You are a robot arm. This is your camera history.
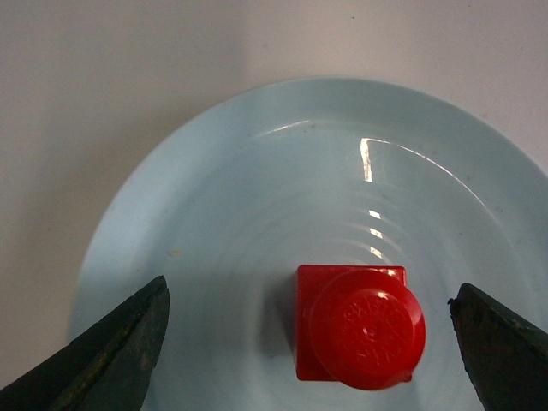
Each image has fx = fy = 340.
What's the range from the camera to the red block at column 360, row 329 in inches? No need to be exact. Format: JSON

{"estimate_in": 3}

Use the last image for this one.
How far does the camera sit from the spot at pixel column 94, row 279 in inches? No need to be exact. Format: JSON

{"estimate_in": 5}

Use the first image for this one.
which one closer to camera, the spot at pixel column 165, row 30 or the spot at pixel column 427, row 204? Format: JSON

{"estimate": "spot at pixel column 427, row 204"}

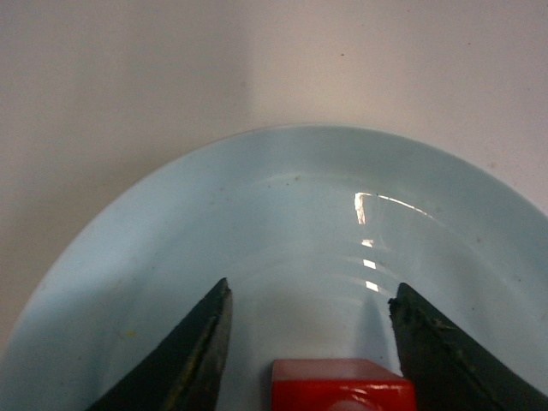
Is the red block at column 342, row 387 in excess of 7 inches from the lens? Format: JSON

{"estimate": false}

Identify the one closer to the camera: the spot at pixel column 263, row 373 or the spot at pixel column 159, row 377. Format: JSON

{"estimate": "spot at pixel column 159, row 377"}

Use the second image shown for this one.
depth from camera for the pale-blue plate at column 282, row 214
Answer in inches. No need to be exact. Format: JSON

{"estimate_in": 5}

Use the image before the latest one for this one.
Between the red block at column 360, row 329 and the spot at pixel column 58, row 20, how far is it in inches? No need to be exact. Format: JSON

{"estimate_in": 8}

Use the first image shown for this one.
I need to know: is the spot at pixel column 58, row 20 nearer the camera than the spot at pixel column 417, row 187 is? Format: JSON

{"estimate": false}

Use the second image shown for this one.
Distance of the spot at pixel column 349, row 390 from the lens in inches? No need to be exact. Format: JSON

{"estimate_in": 3}

